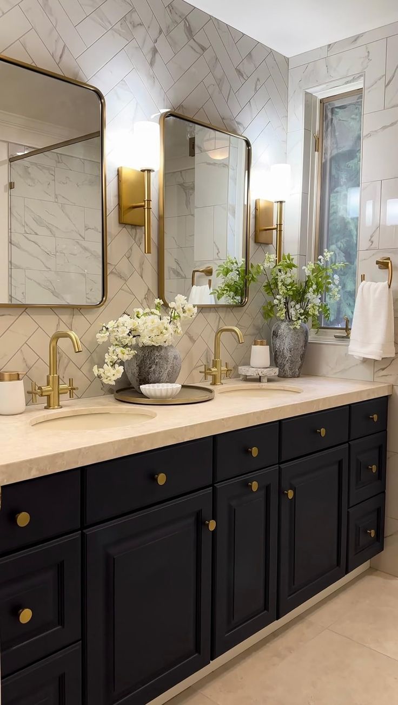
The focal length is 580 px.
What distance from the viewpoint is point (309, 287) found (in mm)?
2695

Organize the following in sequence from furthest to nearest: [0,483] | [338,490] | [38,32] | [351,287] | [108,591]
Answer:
1. [351,287]
2. [338,490]
3. [38,32]
4. [108,591]
5. [0,483]

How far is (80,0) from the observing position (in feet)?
6.56

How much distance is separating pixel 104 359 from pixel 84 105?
895 millimetres

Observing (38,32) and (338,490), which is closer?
(38,32)

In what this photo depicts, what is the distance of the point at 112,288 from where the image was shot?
7.12 ft

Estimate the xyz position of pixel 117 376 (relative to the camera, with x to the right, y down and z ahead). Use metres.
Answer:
(-0.28, 0.08, 2.02)

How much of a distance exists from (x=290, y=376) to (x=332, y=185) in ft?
3.21

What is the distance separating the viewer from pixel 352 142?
9.24ft

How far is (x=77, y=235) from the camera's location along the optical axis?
202 centimetres

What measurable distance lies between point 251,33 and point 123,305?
4.74ft

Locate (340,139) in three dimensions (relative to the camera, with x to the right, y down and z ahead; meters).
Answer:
(0.70, -1.05, 2.86)

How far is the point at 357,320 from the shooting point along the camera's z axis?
2.61 metres

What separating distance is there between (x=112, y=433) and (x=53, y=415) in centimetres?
37

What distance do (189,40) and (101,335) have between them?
51.5 inches

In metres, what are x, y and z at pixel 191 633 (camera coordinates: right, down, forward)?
(-0.02, 0.83, 1.73)

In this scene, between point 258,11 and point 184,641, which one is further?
point 258,11

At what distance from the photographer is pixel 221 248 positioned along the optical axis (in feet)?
8.48

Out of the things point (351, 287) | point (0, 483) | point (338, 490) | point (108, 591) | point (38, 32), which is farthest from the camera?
point (351, 287)

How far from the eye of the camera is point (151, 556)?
158 centimetres

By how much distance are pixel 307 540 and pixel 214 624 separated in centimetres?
56

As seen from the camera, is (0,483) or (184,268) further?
(184,268)

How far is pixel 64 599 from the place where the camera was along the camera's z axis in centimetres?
137
